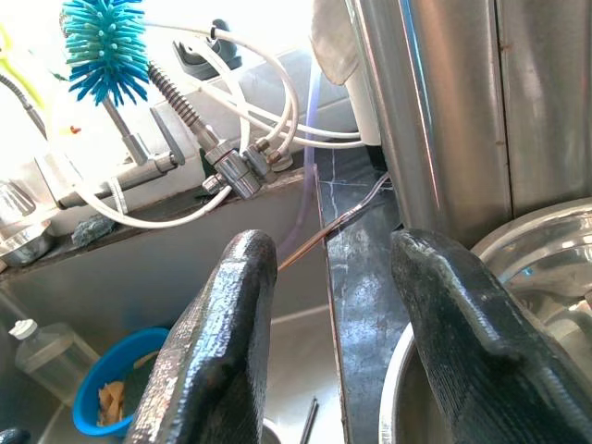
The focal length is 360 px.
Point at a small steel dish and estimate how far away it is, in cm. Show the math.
Location: (31, 242)
Edges: (20, 231), (35, 260)
Size in the image = √((35 - 20)² + (260 - 231)²) = 33 px
True size ≈ 4.6 cm
Distance from the camera = focal length × true size / size in the image = 360 × 4.6 / 33 = 50.2 cm
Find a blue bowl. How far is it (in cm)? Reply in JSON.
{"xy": [116, 363], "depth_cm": 56.6}
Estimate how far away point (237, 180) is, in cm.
31.2
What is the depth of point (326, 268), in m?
0.281
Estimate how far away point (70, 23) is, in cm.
26.1
